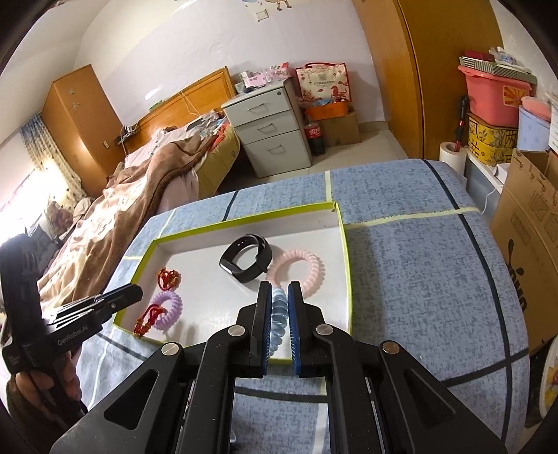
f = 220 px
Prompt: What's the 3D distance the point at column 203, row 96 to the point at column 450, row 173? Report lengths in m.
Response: Straight line: 1.739 meters.

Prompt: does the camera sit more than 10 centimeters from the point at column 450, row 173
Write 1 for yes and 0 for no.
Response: 1

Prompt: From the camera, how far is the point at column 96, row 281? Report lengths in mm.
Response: Close to 473 millimeters.

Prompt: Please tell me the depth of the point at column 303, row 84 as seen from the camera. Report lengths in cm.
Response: Approximately 117.4 centimeters.

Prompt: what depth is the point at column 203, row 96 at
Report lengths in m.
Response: The depth is 1.372 meters.

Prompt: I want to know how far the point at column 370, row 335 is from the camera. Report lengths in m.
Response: Roughly 0.141 meters from the viewpoint.

